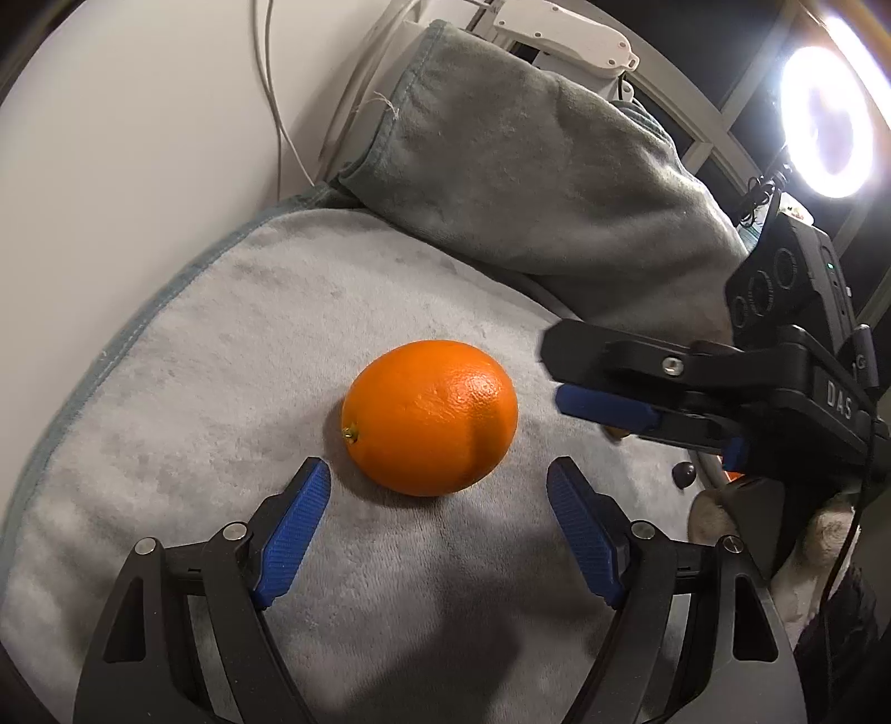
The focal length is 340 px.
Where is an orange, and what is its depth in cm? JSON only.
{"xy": [428, 418], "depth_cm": 11.3}
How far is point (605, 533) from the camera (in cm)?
7.0
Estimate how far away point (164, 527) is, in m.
0.081
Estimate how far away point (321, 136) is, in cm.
23.8
